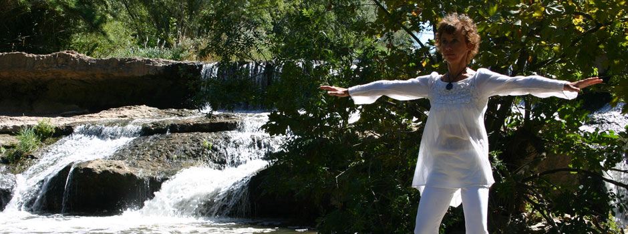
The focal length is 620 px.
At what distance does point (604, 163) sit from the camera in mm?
4621

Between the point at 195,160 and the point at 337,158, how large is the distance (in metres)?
5.28

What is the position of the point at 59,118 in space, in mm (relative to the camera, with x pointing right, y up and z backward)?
(-5253, -34, -12812)

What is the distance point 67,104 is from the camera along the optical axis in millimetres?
15969

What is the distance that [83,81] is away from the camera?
1541cm

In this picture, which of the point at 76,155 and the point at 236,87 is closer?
the point at 236,87

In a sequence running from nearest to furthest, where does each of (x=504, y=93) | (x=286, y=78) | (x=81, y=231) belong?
(x=504, y=93), (x=286, y=78), (x=81, y=231)

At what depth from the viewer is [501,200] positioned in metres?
5.77

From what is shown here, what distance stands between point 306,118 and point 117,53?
13.8 meters

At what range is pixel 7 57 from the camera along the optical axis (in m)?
14.7

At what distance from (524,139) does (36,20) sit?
1545 cm

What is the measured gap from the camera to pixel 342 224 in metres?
4.69

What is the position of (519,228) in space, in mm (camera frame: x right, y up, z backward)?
(1767, -957, -5348)

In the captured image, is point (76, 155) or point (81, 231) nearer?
point (81, 231)

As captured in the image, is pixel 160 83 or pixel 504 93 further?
pixel 160 83

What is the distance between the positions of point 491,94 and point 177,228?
5.27 meters

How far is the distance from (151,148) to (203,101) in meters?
4.77

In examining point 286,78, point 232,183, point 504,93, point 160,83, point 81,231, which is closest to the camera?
point 504,93

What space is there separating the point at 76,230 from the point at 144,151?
2.70 m

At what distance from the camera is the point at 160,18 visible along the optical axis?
21.8m

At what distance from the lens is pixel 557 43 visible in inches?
176

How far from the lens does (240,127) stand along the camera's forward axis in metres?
10.7

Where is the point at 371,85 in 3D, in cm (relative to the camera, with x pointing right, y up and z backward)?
(32, 18, -344)
